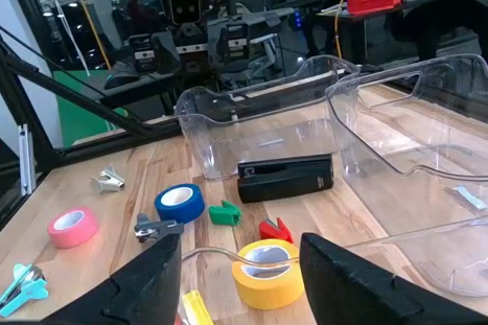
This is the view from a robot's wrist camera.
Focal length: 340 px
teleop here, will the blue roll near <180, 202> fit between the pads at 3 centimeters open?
Nope

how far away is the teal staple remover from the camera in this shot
35.5 centimeters

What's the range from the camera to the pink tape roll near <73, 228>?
43.2 centimeters

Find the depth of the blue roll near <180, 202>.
43.8 centimeters

